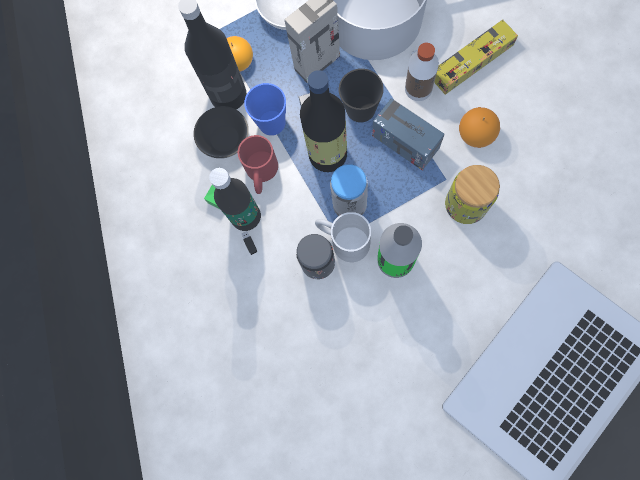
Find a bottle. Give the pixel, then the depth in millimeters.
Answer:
(235, 200), 1009 millimeters

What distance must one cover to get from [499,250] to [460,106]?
0.975 ft

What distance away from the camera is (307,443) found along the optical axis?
1067mm

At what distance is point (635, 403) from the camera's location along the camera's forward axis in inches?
39.84

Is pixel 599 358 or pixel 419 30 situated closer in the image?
pixel 599 358

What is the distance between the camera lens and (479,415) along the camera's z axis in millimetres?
1049

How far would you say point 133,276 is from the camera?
3.793 feet

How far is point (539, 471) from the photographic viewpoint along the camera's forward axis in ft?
3.354

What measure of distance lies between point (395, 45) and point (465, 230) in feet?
1.271

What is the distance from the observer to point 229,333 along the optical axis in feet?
3.675

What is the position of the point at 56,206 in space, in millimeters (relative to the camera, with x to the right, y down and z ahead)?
(-437, -56, 1002)

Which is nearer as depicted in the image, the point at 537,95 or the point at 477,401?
the point at 477,401

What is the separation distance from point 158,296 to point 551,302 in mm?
724

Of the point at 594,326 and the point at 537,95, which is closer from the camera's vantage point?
the point at 594,326

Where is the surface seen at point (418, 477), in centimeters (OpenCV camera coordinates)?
(17.0, 41.0, 104.3)

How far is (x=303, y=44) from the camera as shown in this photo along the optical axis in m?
1.090

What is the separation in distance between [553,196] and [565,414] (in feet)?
1.299

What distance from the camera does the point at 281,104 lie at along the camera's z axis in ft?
3.827
